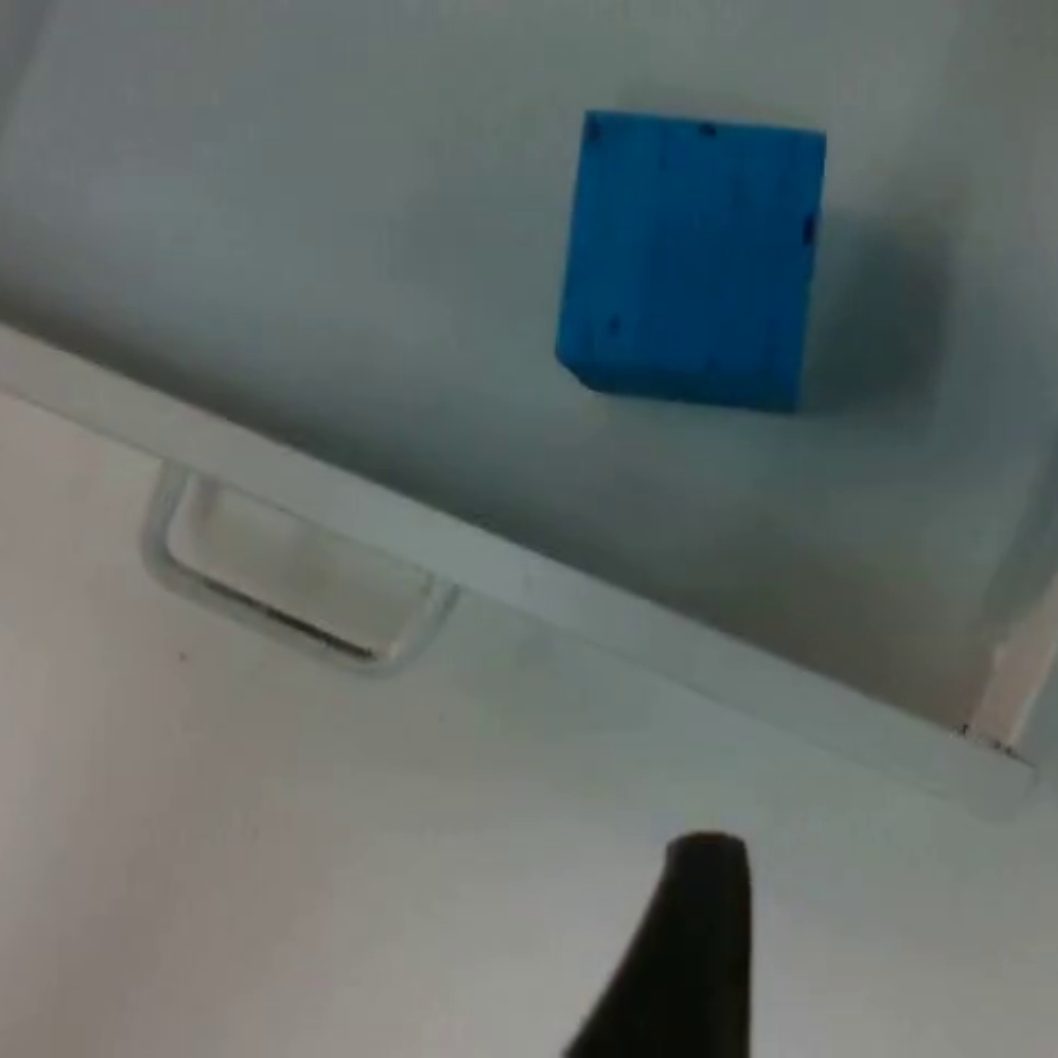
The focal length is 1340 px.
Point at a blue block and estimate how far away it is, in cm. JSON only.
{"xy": [693, 243], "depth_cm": 26.8}
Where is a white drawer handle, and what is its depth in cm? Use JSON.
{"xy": [373, 660], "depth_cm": 32.2}
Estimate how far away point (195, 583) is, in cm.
32.6
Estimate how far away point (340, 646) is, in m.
0.323
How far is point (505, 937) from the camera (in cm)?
31.2
